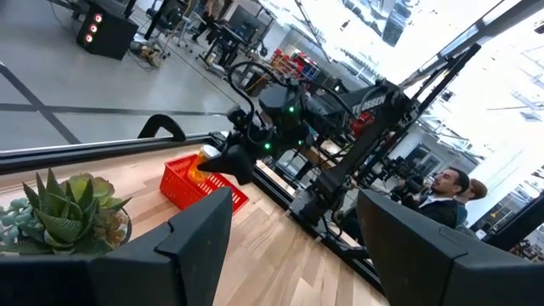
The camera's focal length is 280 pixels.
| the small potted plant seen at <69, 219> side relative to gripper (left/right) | Left. |
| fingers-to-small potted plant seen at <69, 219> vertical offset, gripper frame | Down 3.1 inches. |
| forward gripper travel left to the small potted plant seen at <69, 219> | 4.2 inches. |
